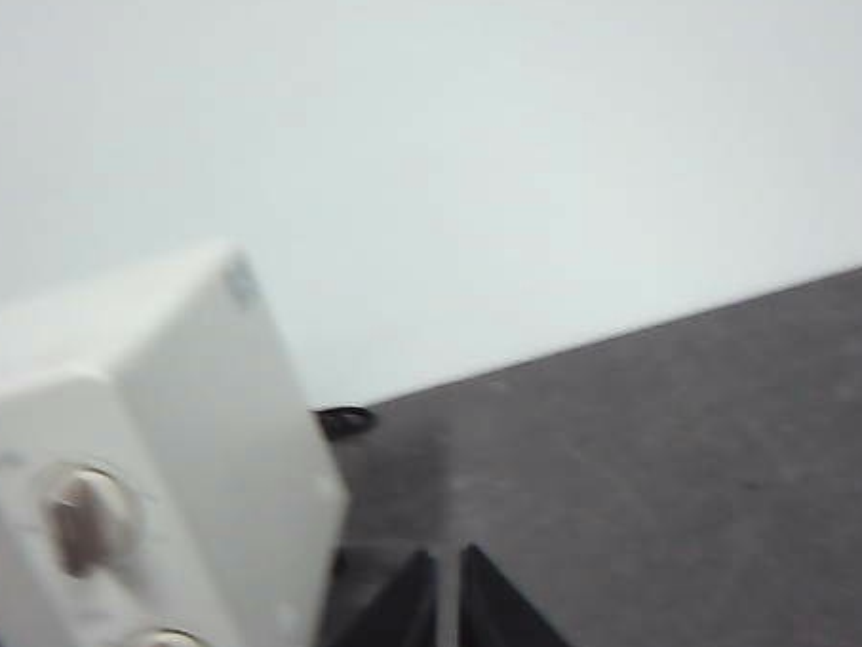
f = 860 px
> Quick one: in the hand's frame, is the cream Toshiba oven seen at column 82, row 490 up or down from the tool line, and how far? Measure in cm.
down: 8.1 cm
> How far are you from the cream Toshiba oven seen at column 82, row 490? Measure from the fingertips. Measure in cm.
roughly 22.9 cm
